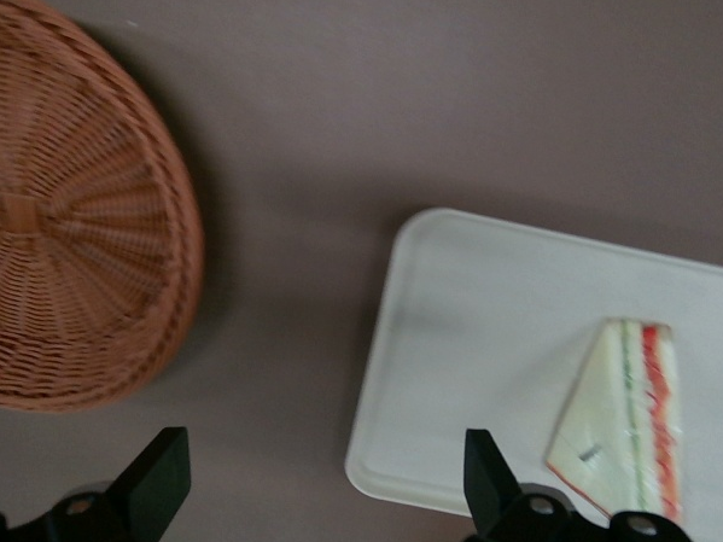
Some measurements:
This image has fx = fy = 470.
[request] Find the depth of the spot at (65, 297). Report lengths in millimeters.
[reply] ~369 millimeters
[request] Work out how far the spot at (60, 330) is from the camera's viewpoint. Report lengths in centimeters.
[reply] ~38.1 centimeters
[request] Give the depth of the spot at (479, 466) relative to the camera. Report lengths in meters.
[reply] ~0.123 meters
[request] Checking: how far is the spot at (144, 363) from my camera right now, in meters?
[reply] ~0.334 meters
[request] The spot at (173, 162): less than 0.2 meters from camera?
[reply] nope
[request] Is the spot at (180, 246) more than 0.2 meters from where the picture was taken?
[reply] yep
